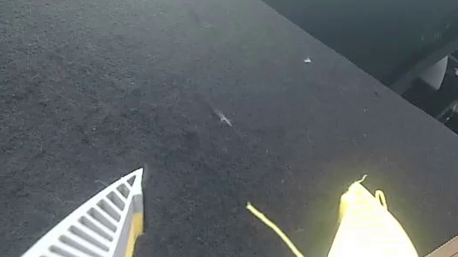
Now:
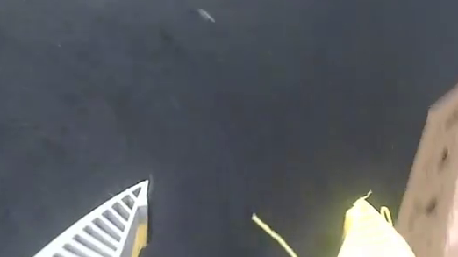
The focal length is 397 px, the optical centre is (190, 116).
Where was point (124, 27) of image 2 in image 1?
[151, 125]
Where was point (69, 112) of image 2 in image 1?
[83, 191]
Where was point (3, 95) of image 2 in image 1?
[22, 158]
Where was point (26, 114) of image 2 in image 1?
[40, 182]
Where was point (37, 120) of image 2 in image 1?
[49, 191]
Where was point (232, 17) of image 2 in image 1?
[250, 142]
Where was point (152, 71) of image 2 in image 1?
[170, 171]
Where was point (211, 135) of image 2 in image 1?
[218, 249]
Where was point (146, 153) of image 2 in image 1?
[151, 252]
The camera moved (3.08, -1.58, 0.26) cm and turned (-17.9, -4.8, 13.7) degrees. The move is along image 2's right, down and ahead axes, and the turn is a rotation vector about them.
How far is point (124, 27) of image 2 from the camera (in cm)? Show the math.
Same point in image 1: (151, 125)
Lens distortion: small
Without the rotation = (151, 125) rotated by (17.9, 4.8, -13.7) degrees = (172, 5)
Parallax in x = 172 - 124 = 48 px
Pixels from centre = 172 - 190 = -18 px
Depth = (focal length * move right - pixels from centre * move ahead) / parallax = (397 * 3.08 - (-18) * 0.26) / 48 = (1222.76 - (-4.68)) / 48 = 1227.44 / 48 = 25.6 cm
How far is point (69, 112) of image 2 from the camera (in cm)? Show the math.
Same point in image 1: (83, 191)
Lens distortion: small
Without the rotation = (83, 191) rotated by (17.9, 4.8, -13.7) degrees = (125, 85)
Parallax in x = 125 - 69 = 56 px
Pixels from centre = 125 - 190 = -65 px
Depth = (focal length * move right - pixels from centre * move ahead) / parallax = (397 * 3.08 - (-65) * 0.26) / 56 = (1222.76 - (-16.9)) / 56 = 1239.66 / 56 = 22.1 cm
